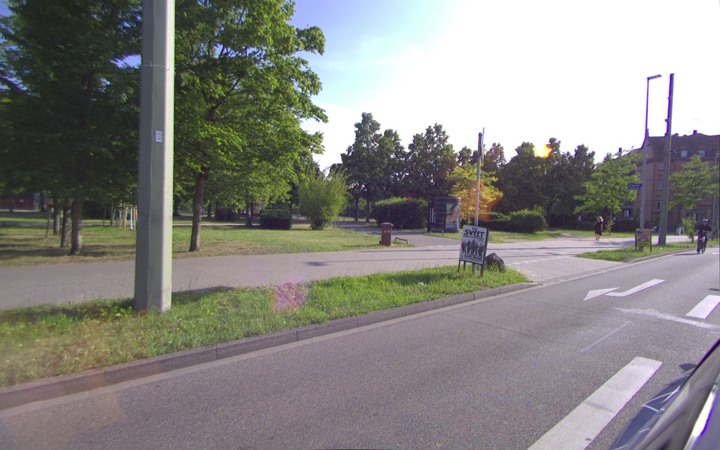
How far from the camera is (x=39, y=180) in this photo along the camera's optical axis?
855 cm

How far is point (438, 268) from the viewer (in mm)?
9377

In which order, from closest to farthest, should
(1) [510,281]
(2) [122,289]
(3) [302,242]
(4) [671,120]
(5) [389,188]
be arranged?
(2) [122,289], (1) [510,281], (3) [302,242], (4) [671,120], (5) [389,188]

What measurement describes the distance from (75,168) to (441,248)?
1201cm

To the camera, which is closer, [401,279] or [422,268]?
[401,279]

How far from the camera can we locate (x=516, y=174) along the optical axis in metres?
52.5

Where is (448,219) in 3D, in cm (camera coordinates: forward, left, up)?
(2731, -685, 11)

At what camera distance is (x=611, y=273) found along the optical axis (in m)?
10.8

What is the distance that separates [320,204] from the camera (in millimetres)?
27984

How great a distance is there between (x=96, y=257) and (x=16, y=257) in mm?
1624

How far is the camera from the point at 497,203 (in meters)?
62.3

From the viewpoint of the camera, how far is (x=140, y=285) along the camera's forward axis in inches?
191

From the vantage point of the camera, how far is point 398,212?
31965 millimetres

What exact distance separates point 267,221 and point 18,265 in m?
19.2

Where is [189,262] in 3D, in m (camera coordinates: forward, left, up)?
(8.73, 3.88, -0.95)

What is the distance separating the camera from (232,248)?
12111 mm

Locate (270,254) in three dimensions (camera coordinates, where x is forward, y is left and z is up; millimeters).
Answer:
(10717, 2435, -938)

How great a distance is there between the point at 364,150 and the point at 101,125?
1565 inches

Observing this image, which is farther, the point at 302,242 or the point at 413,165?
the point at 413,165

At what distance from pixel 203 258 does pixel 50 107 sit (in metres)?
4.54

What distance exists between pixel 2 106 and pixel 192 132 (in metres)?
4.54

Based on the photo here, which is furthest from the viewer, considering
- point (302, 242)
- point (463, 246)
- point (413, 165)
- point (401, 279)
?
point (413, 165)

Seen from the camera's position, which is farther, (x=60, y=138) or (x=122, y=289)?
(x=60, y=138)
